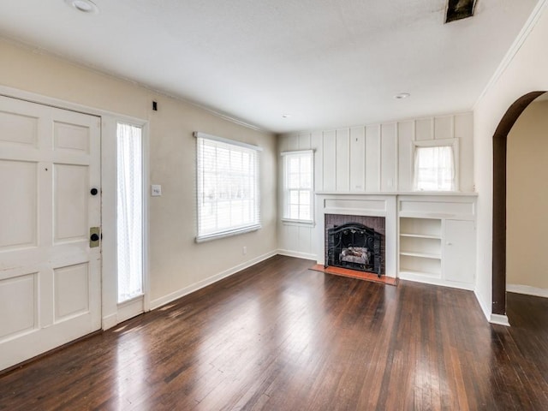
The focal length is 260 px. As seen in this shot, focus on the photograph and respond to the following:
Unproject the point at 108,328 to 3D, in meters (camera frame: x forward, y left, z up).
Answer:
(2.71, 1.73, -1.28)

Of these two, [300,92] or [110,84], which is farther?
[300,92]

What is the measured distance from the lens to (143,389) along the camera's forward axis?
6.18 ft

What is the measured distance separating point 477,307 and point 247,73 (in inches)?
151

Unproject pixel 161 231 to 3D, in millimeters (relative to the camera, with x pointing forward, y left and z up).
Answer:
(3248, 1409, -327)

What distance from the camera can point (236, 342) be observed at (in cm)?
247

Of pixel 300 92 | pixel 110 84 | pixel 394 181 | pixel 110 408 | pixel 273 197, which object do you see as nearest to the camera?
pixel 110 408

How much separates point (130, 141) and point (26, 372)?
2.25 m

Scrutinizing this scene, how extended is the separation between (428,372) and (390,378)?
1.08 ft

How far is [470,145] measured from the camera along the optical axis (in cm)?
399

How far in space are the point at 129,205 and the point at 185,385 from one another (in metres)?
1.94

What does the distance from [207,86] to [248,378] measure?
2.97 metres

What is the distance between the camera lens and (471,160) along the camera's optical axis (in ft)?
13.1

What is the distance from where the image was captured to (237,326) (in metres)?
2.77

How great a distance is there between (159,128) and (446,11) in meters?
2.98

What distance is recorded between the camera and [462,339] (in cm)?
252

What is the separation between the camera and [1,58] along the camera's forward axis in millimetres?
2025

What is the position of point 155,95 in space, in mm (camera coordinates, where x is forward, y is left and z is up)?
(3135, 1432, 1329)

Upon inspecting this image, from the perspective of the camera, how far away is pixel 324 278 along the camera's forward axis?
4266 mm

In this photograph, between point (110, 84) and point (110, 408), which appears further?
point (110, 84)

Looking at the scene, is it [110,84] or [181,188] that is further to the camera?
[181,188]

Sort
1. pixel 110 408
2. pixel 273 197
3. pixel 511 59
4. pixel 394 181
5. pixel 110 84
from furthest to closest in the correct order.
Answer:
1. pixel 273 197
2. pixel 394 181
3. pixel 110 84
4. pixel 511 59
5. pixel 110 408

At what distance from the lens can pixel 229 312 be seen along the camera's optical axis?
3.10 metres
